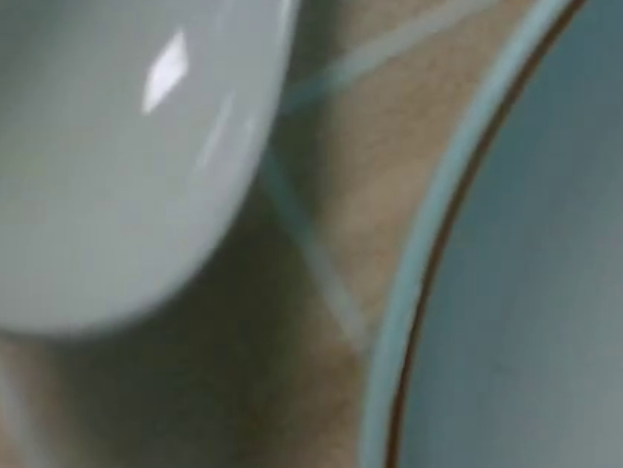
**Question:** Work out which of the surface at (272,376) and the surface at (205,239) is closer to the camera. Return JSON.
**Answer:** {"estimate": "surface at (205,239)"}

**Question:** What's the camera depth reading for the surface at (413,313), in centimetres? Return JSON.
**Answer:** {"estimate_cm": 14.7}

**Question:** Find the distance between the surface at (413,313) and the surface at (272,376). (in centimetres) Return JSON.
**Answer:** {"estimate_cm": 2.0}

